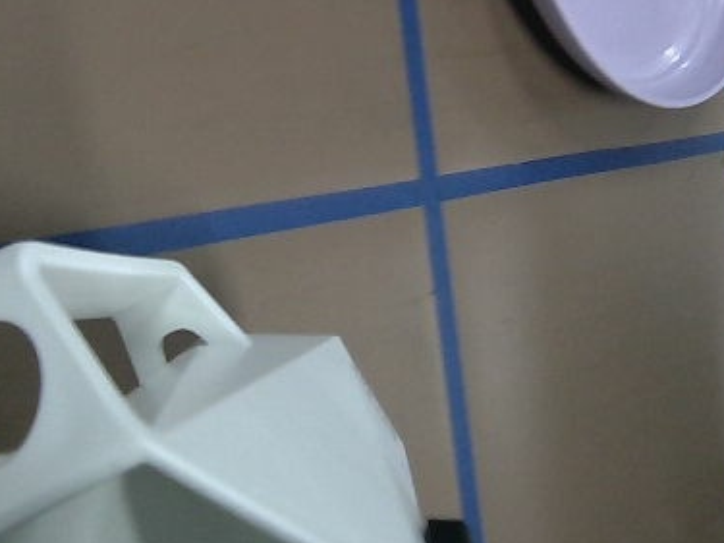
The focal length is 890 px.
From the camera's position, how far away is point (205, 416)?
146mm

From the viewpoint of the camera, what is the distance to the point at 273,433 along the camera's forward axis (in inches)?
6.08

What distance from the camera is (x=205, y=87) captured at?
272 mm

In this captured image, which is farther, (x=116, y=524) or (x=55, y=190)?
(x=55, y=190)

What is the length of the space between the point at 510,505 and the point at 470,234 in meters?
0.111

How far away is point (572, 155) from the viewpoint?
0.391 meters

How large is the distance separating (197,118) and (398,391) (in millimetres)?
122

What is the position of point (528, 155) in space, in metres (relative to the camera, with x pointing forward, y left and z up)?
(0.371, -0.069, 0.048)

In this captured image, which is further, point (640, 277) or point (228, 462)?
point (640, 277)

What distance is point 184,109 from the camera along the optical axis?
0.878 feet

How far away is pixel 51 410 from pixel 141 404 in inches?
0.68

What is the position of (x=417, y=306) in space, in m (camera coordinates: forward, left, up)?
(0.330, -0.021, -0.013)

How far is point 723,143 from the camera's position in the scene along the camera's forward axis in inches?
18.75

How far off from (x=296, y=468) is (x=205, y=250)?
0.438 feet

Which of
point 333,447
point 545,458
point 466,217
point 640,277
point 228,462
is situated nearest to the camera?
point 228,462

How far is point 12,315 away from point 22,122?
90 millimetres

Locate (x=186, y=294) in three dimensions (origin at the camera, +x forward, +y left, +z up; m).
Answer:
(0.237, 0.047, -0.006)

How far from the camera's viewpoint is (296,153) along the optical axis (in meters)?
0.295

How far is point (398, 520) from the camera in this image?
0.505 feet

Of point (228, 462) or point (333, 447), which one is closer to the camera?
point (228, 462)

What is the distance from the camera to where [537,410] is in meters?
0.374

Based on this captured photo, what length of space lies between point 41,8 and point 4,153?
1.62 inches

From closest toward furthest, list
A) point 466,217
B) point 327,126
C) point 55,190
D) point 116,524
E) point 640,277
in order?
1. point 116,524
2. point 55,190
3. point 327,126
4. point 466,217
5. point 640,277
